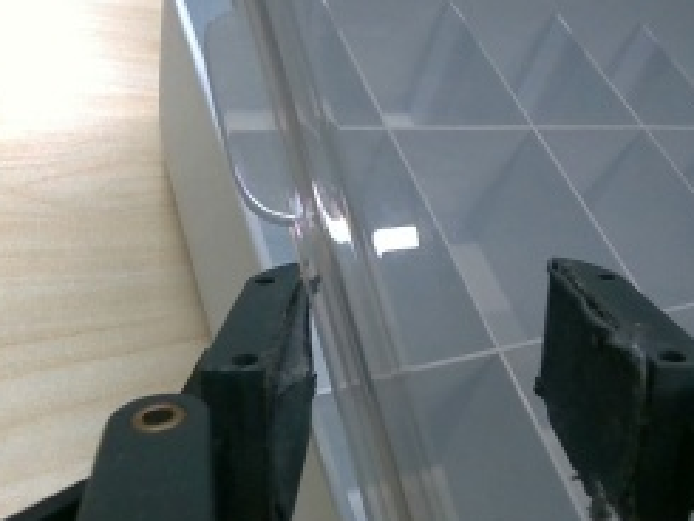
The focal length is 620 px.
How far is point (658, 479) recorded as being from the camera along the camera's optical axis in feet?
0.237

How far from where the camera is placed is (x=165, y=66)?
0.196 m

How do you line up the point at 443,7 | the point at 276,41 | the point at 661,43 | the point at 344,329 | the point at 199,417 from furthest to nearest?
the point at 661,43 → the point at 443,7 → the point at 276,41 → the point at 344,329 → the point at 199,417

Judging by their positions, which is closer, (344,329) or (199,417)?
(199,417)

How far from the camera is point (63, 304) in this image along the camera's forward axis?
0.194 meters

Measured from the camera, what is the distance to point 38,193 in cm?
21.4

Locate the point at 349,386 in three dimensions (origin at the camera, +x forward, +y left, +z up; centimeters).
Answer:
(8.8, -0.1, -1.8)

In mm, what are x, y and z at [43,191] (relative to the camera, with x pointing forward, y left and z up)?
(215, 103, 24)

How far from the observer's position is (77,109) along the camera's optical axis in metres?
0.241

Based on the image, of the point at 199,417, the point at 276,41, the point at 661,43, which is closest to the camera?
the point at 199,417

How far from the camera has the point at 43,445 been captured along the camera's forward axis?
0.554ft

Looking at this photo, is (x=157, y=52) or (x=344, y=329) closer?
(x=344, y=329)

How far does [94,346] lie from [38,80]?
11.8 cm

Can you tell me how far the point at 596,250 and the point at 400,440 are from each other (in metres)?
0.131

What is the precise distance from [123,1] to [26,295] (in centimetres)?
16.0

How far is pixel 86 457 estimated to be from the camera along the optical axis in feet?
0.559

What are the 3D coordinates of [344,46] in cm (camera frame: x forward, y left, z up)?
(19.5, 0.1, 6.7)

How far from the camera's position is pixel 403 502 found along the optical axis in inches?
3.18

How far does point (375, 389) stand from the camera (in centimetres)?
8.6

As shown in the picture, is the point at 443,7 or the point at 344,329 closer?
the point at 344,329

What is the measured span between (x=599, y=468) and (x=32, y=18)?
276 millimetres
